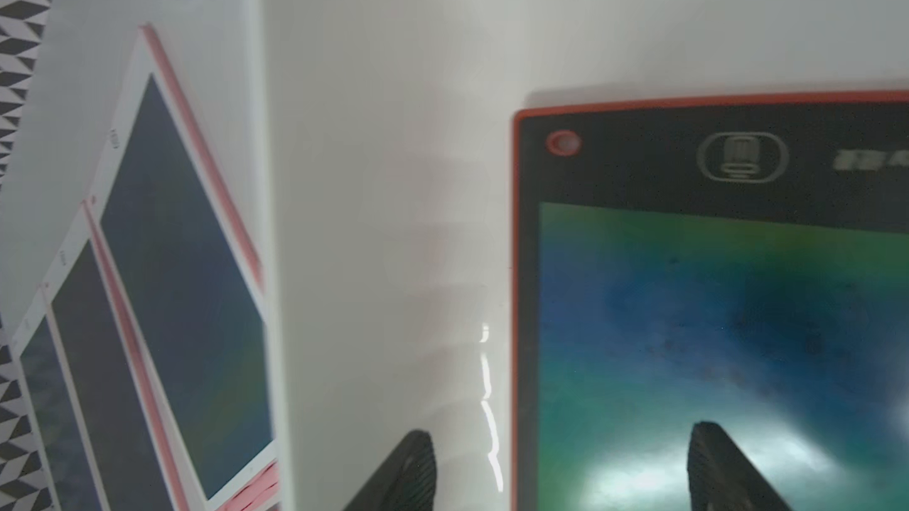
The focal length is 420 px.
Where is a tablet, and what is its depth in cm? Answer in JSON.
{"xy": [175, 245], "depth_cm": 26.9}
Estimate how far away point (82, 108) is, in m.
0.329
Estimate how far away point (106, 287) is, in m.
0.337
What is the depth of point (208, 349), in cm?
26.1
